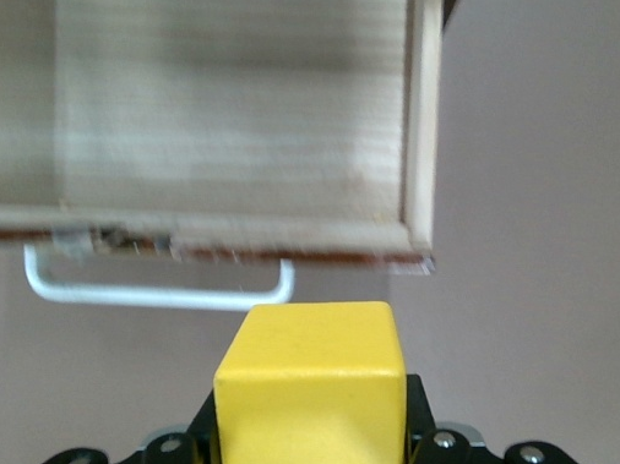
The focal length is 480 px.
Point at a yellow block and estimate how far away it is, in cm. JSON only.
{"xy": [311, 375], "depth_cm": 12.6}
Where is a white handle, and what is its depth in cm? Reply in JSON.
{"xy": [49, 289], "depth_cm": 28.6}
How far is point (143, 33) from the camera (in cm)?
31.4
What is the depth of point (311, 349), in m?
0.138
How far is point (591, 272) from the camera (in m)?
0.425
